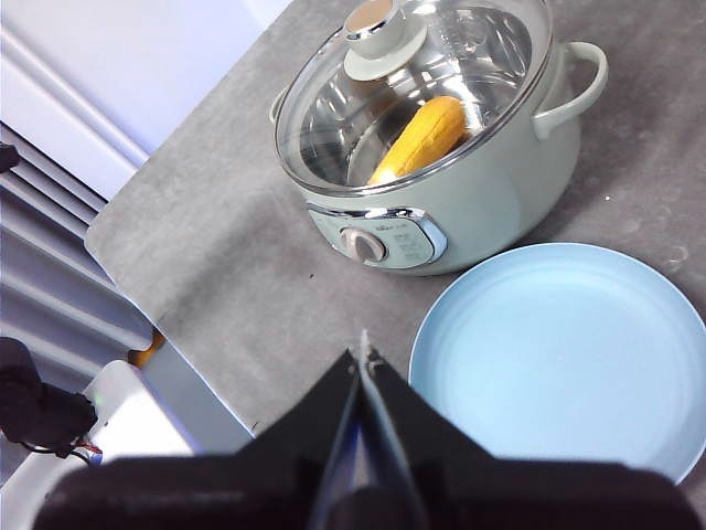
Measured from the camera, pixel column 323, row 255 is 53.7cm away.
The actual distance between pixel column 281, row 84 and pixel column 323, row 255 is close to 37.6cm.
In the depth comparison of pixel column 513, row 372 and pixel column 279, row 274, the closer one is pixel column 513, row 372.
